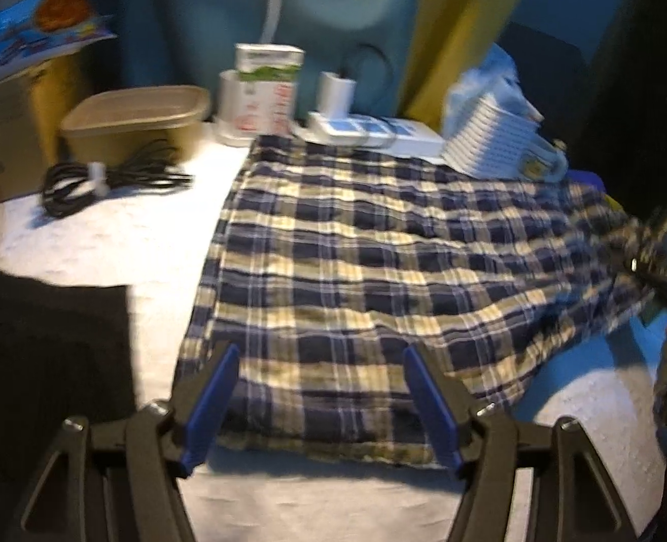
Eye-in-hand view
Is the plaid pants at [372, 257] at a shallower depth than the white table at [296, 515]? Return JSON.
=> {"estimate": false}
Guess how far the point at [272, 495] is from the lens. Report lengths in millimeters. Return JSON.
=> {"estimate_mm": 126}
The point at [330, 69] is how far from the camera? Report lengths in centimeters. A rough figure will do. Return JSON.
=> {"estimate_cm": 34}
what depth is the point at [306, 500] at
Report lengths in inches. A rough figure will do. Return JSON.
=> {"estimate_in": 5}
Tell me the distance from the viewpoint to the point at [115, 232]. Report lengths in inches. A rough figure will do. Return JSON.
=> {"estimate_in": 8}
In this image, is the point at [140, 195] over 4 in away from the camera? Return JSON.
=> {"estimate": true}
